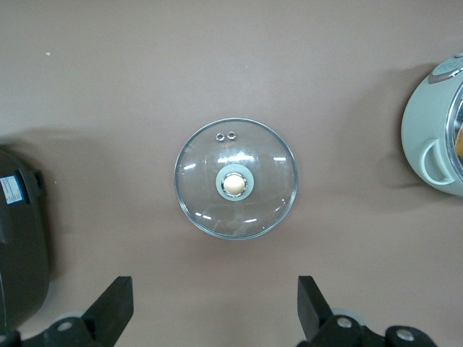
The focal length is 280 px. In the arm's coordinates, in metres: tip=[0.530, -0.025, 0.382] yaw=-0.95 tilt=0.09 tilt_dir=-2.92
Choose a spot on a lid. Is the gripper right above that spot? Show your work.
Lid: pixel (236, 173)
Spot straight below the gripper: (234, 181)
Gap right in the picture ≈ 0.004 m
Gap up in the picture ≈ 0.011 m
Picture right, in the arm's axes = (cos(yaw), sin(yaw)) = (cos(-0.95), sin(-0.95)) = (0.582, -0.813)
Picture up, in the arm's axes = (-sin(yaw), cos(yaw)) = (0.813, 0.582)
Move = gap right * picture right + gap up * picture up = 0.004 * (0.582, -0.813) + 0.011 * (0.813, 0.582) = (0.011, 0.003) m
New position = tip + move = (0.530, -0.025) + (0.011, 0.003) = (0.541, -0.022) m
Length of the move = sqrt(0.011^2 + 0.003^2) = 0.011 m
Lined up (within 0.02 m)? 0.011 < 0.02, so yes
